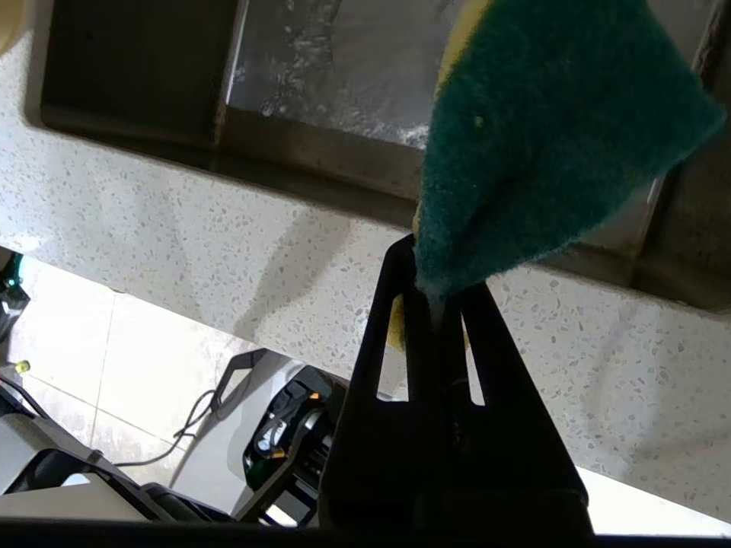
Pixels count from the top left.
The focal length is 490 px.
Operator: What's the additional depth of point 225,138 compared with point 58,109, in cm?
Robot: Looks like 15.8 centimeters.
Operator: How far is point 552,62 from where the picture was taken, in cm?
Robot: About 8.9 centimeters.
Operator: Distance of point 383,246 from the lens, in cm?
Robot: I'd say 29.3 centimeters.
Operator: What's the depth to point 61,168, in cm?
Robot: I'd say 37.5 centimeters.
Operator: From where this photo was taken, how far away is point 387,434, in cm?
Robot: Its depth is about 7.7 centimeters.
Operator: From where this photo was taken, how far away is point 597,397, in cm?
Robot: The camera is 26.2 centimeters from point 597,397.
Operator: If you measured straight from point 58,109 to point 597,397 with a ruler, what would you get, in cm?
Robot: The distance is about 45.2 centimeters.
